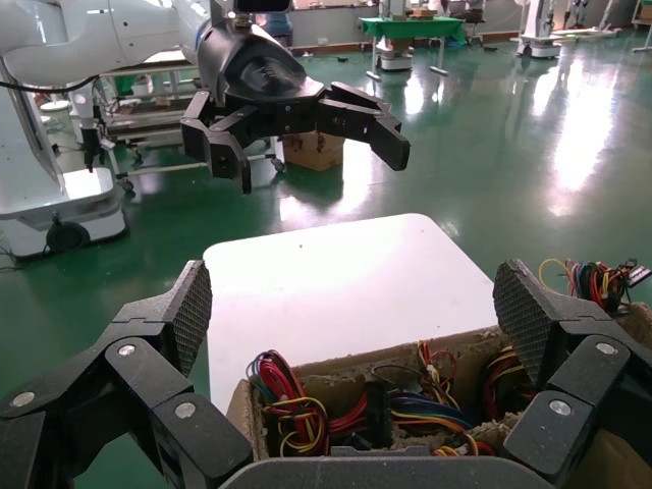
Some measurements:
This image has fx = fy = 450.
Give the pixel coordinates of a white table. (344,275)
Judging by depth only, is the spot at (466,235) nearer to the viewer than the spot at (469,406)? No.
